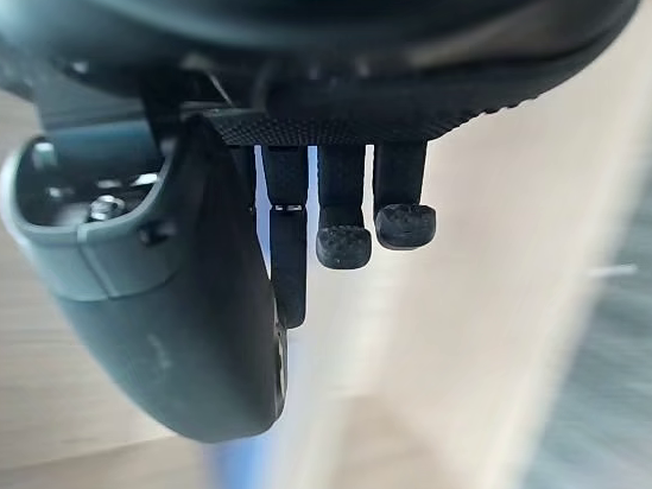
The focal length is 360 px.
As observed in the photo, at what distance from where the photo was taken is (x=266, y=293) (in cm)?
7.4

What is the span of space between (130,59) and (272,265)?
0.094 m

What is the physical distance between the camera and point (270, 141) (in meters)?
0.082

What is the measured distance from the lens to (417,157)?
11.9 cm

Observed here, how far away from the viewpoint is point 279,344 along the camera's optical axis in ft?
0.295

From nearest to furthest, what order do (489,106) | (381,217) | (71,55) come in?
(71,55) → (489,106) → (381,217)

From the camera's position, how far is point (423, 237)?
128 millimetres

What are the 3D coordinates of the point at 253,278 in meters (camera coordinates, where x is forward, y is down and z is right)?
(0.066, 0.006, -0.014)

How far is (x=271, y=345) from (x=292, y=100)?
5.0 centimetres

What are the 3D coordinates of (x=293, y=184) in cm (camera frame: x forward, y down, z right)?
(13.2, -2.2, -1.2)

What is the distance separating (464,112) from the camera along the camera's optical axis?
6.5 centimetres

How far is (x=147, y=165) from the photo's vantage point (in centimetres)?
4.8

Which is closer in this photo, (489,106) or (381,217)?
(489,106)

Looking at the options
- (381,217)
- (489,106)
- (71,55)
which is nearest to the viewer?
(71,55)

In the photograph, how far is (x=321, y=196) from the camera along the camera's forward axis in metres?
0.141

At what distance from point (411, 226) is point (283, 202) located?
0.156 ft

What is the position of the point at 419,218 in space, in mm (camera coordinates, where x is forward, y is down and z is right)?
(126, -9, 33)

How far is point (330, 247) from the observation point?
0.453 feet

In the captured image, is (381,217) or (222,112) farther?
(381,217)

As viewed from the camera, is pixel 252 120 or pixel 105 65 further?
pixel 252 120

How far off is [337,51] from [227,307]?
4.2 centimetres

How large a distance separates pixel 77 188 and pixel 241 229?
0.94 inches
